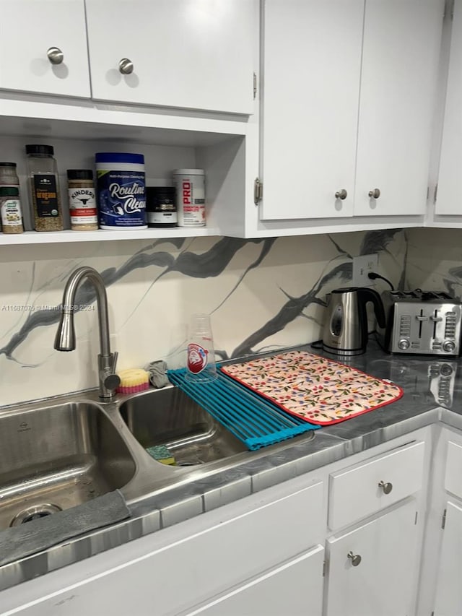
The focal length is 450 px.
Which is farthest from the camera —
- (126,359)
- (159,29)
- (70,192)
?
(126,359)

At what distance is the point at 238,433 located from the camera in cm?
106

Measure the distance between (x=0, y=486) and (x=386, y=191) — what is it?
4.48ft

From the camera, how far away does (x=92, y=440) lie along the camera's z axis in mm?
1239

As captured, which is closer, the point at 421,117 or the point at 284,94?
the point at 284,94

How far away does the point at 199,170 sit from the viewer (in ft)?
4.13

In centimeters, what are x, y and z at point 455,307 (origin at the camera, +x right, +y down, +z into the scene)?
(77, 0, 154)

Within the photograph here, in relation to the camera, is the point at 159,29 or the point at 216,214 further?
the point at 216,214

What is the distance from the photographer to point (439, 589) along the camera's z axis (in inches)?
52.2

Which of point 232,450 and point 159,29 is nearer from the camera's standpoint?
point 159,29

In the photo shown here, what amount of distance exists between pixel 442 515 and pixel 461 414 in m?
0.32

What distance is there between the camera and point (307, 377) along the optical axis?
1390 millimetres

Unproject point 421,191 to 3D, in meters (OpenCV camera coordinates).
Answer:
(0.62, -0.38, 1.45)

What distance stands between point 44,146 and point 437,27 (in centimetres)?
119

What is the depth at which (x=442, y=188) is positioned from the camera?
56.4 inches

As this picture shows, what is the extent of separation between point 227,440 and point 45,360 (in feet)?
1.81

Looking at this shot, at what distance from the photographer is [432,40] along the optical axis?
135 cm

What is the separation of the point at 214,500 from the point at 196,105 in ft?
2.79

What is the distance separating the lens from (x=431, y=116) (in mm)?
1406

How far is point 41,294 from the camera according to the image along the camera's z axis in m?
1.21

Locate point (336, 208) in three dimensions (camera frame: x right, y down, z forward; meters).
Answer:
(0.30, -0.28, 1.28)

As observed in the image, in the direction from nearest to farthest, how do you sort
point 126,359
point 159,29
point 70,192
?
1. point 159,29
2. point 70,192
3. point 126,359

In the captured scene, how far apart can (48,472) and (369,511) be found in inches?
33.7
